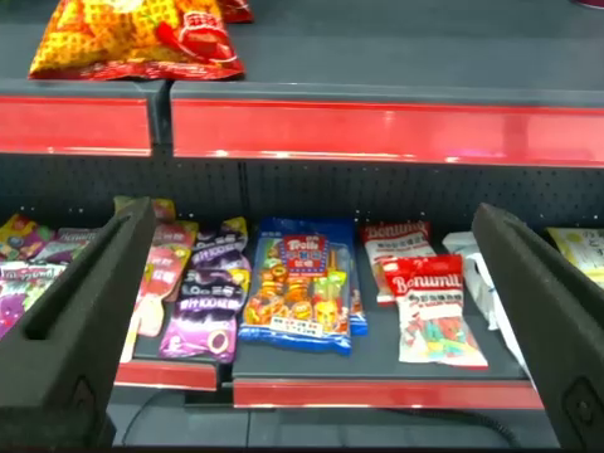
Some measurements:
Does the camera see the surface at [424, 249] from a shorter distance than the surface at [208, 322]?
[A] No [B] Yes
A
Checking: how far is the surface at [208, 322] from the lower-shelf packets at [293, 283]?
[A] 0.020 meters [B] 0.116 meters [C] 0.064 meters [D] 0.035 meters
B
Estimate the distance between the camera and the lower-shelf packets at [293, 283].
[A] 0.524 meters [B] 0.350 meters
A
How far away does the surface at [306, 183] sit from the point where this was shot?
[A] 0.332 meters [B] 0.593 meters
B
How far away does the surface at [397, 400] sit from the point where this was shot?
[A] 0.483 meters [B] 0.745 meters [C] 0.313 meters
A
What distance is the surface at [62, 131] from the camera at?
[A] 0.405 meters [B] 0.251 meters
B
